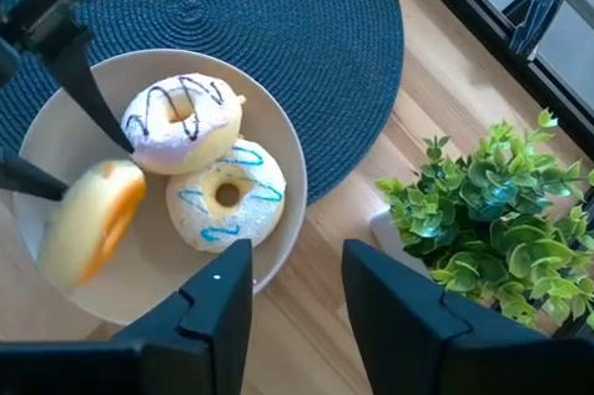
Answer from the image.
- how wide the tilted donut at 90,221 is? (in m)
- 0.038 m
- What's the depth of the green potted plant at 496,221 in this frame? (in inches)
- 8.3 in
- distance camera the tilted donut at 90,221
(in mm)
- 220 mm
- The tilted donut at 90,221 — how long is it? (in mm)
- 78 mm
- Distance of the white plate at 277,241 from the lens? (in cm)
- 29.1 cm
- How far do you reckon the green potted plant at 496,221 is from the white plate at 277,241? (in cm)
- 13.9 cm
